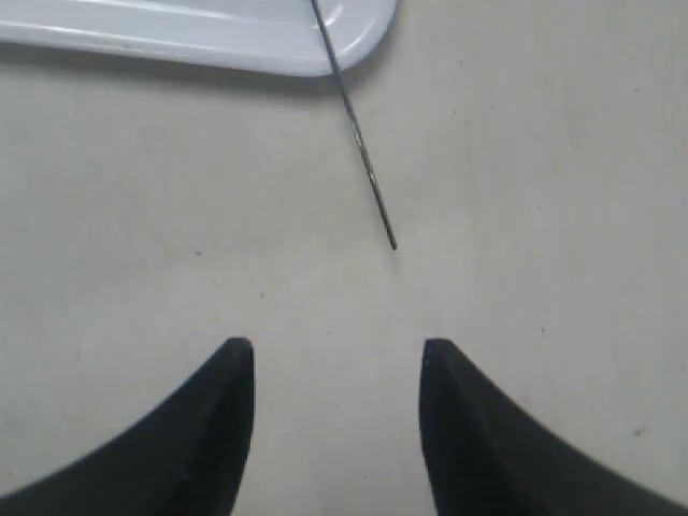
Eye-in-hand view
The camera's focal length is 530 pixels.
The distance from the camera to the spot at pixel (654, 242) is 24.0 cm.
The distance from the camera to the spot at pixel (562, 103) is 21.9 cm.
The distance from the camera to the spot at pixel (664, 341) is 25.2 cm.
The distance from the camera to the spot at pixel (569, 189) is 22.7 cm.
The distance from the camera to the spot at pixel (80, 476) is 6.6 cm.
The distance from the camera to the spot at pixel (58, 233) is 19.2 cm.
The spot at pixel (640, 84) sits 22.4 cm from the camera.
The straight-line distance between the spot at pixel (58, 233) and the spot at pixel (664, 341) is 26.6 cm.
